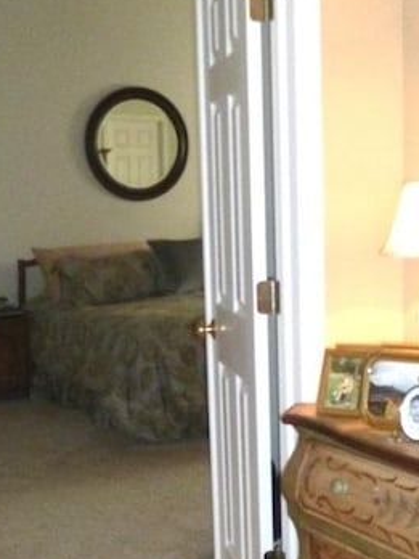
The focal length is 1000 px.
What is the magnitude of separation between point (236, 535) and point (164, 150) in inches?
199

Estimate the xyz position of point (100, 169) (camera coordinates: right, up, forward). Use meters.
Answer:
(-0.77, 0.78, 7.36)

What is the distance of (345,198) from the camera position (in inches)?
105

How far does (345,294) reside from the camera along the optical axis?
267 centimetres

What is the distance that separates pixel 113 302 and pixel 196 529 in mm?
2880

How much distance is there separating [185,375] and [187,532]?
4.94 feet

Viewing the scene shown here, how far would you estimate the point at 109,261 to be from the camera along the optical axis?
22.5 ft

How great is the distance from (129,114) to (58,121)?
1.76 feet

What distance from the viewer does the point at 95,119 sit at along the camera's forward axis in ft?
24.0

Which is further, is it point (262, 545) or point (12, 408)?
point (12, 408)

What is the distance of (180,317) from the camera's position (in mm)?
5714

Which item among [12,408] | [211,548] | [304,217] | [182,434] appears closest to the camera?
[304,217]

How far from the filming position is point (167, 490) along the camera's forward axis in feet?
15.0

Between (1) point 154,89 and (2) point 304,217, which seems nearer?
(2) point 304,217

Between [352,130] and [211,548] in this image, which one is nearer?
[352,130]

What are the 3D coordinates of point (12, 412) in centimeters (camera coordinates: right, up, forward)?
(-124, -84, 641)

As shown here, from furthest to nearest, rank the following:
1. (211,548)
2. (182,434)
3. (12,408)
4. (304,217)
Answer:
(12,408)
(182,434)
(211,548)
(304,217)

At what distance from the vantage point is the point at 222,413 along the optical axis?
301 cm

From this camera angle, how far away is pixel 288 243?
2593 mm

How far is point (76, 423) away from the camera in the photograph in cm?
599

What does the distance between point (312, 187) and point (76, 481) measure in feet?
8.82

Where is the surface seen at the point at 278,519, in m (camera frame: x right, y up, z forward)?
(0.19, -0.67, 2.75)

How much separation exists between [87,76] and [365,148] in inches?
194
